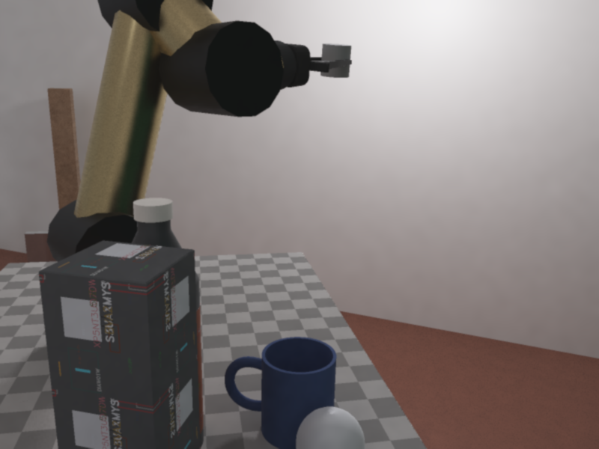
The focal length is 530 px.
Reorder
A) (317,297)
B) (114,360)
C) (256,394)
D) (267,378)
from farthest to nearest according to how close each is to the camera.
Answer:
(317,297) → (256,394) → (267,378) → (114,360)

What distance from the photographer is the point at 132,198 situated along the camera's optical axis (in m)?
0.595

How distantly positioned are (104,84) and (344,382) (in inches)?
16.49

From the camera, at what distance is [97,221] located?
561mm

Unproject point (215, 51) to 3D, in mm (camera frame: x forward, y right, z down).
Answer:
(507, -81, -167)

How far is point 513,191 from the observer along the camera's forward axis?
252.6 centimetres

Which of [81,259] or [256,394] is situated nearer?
[81,259]

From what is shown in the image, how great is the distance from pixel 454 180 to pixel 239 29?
88.87 inches

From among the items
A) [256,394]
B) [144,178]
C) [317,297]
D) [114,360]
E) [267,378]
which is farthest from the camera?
[317,297]

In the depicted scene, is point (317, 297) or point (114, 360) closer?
point (114, 360)

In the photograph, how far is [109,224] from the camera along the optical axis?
56.8 cm

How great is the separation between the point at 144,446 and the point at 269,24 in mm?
2731

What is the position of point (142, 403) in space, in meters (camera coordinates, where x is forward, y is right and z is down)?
(0.324, -0.097, 0.110)

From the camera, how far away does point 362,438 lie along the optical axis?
0.423 metres

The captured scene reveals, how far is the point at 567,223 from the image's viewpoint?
2471 mm

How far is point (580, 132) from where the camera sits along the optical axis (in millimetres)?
2363

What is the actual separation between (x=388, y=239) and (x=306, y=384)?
7.923ft

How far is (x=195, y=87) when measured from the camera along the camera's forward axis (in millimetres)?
531

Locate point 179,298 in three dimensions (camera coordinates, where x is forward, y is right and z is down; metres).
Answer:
(0.346, -0.079, 0.049)

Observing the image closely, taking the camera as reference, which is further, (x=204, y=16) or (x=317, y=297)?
(x=317, y=297)

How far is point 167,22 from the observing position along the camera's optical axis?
0.550m

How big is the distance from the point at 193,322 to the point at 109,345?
68 mm

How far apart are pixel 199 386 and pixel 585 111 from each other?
2.410 meters
